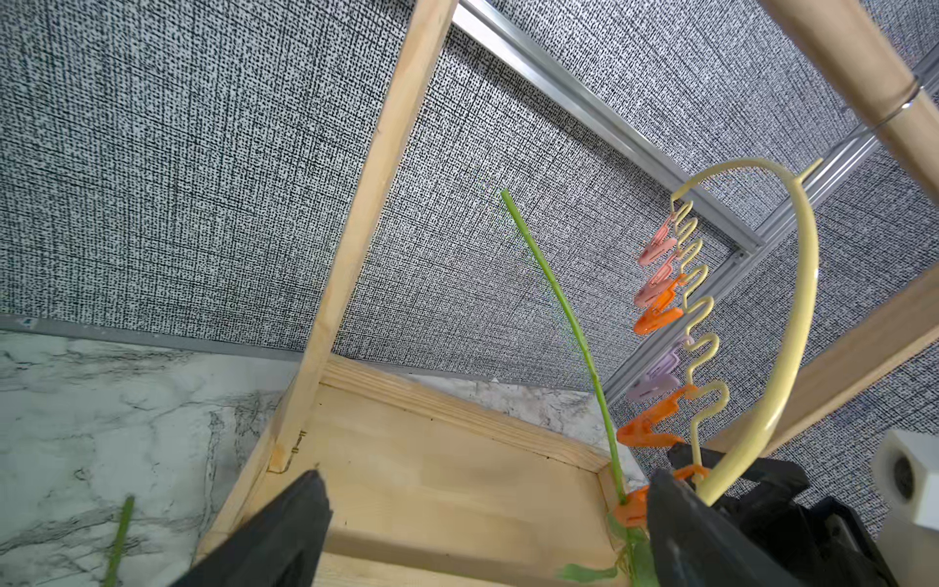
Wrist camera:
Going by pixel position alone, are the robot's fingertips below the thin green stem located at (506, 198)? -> Yes.
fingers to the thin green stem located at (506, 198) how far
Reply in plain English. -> About 16.8 inches straight-line.
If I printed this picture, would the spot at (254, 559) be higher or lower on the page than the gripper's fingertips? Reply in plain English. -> The spot at (254, 559) is lower in the picture.
